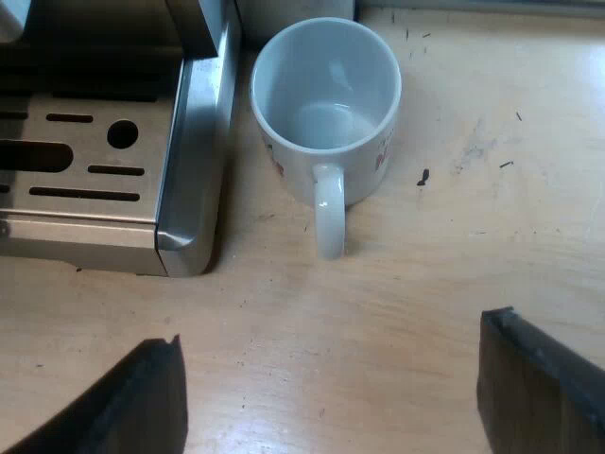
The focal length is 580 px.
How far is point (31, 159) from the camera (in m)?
0.358
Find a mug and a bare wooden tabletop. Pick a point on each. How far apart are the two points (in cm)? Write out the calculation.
Mug: pixel (326, 99), depth ≈ 38.9 cm
Bare wooden tabletop: pixel (492, 123), depth ≈ 40.0 cm
Gap across the image ≈ 11.5 cm
Depth gap = 40.0 - 38.9 = 1.1 cm
Distance = √(gap across the image² + depth gap²) = √(11.5² + 1.1²) = 11.6 cm
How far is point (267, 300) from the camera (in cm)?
37.5
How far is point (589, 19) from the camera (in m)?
0.416
